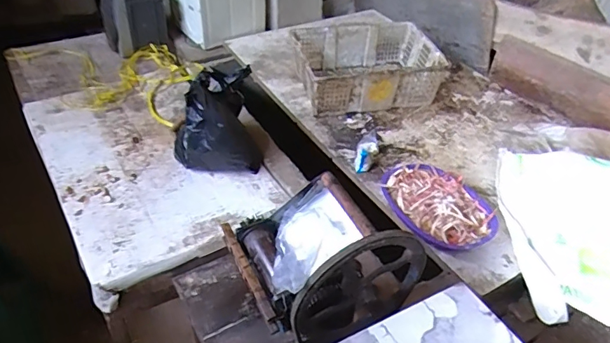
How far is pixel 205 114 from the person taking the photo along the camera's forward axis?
4.031ft

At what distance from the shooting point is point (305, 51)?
5.746ft

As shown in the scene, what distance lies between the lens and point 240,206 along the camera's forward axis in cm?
128.3

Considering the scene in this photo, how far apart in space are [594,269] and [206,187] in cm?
95.0

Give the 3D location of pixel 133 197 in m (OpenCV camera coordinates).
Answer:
(-0.449, 0.069, 1.248)

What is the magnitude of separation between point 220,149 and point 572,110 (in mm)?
1198

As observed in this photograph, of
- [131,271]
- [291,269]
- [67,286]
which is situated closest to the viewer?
[291,269]

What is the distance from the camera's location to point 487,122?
1.590m

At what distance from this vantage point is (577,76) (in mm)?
1599

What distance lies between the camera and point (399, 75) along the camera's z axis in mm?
1552

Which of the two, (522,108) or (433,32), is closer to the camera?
(522,108)

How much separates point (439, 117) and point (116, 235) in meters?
1.063

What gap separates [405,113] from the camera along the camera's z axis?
160.4 centimetres

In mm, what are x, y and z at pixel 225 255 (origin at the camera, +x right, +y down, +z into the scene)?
(-189, 200, 1133)

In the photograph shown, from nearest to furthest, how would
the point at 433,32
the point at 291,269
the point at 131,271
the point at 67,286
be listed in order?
the point at 291,269 → the point at 131,271 → the point at 67,286 → the point at 433,32

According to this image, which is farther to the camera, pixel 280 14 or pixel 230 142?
pixel 280 14

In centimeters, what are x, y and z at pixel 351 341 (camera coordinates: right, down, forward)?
(7.0, 26.0, 73.2)

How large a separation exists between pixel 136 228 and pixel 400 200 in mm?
657

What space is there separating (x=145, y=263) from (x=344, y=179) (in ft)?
2.136

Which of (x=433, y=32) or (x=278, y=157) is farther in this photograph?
(x=433, y=32)

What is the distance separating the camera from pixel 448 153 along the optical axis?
57.50 inches

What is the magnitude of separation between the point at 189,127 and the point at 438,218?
0.681 metres

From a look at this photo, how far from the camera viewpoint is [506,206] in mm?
1182
